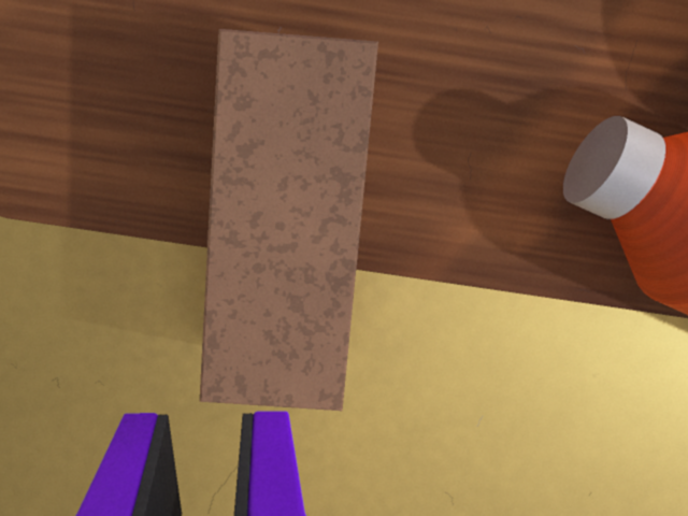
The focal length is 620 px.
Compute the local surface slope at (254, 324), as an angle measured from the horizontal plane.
About 0°

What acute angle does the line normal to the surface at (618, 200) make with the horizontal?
About 49°

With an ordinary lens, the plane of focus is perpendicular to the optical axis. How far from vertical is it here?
About 78°

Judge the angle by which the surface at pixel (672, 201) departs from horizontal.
About 38°

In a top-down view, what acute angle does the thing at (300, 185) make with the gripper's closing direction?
About 85°

